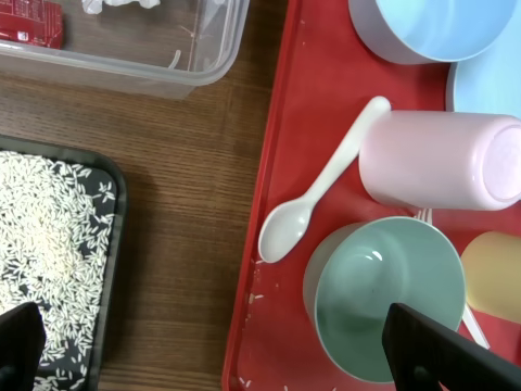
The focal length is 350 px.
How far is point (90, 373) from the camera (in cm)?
25.2
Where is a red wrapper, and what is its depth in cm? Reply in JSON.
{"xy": [18, 21], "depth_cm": 23.3}
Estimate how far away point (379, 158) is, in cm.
25.7
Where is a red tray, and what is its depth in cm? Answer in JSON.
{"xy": [332, 75], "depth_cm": 27.7}
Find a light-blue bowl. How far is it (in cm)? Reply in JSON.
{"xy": [506, 82], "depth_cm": 30.2}
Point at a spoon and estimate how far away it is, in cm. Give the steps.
Pixel: (284, 226)
Edges: (262, 256), (382, 96)
Span in the image = sqrt((382 - 262)^2 + (256 - 96)^2) = 200 px
True span: about 15.7 cm
Depth = focal length * true span / span in the image = 350 * 15.7 / 200 = 27.5 cm
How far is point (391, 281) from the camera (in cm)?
29.9
